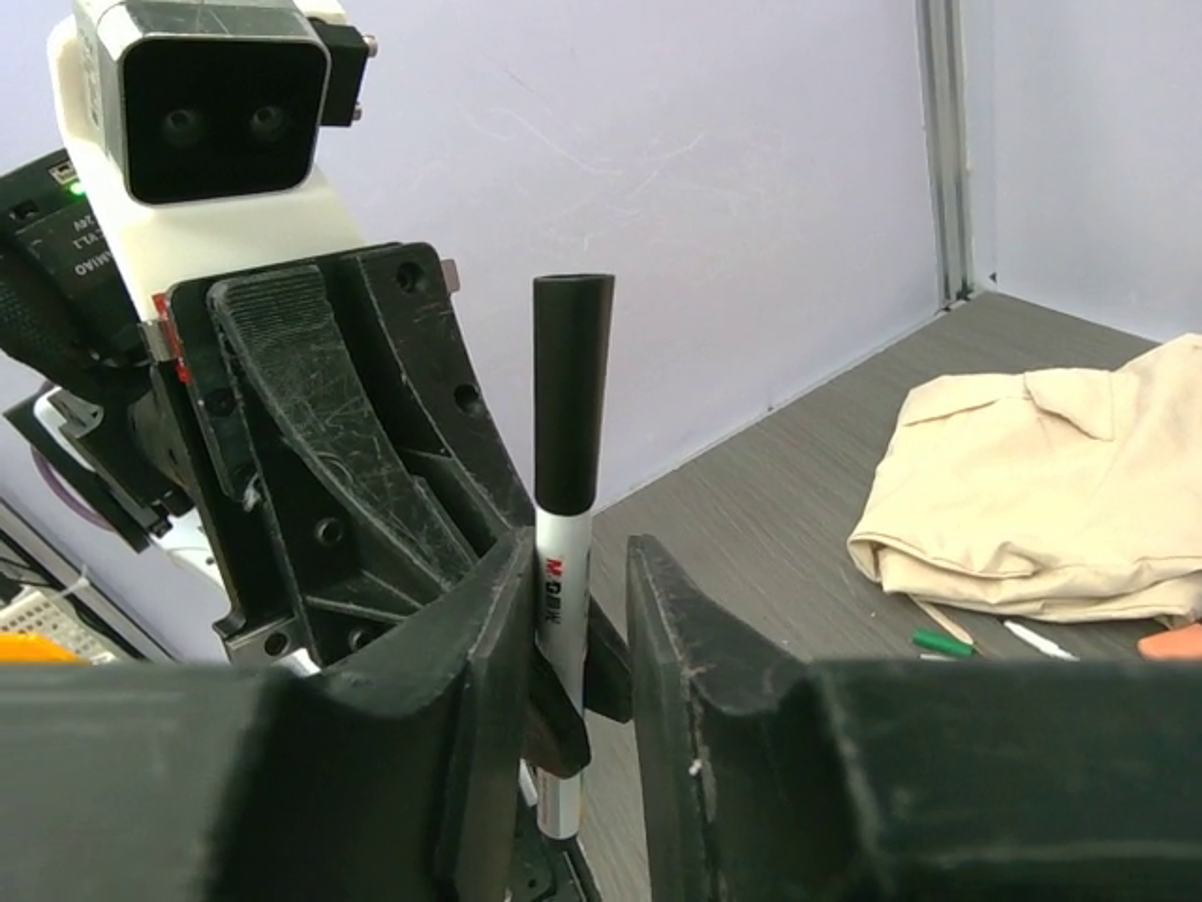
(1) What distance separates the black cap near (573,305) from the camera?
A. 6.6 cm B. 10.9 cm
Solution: B
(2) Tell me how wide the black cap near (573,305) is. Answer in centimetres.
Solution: 1.1 cm
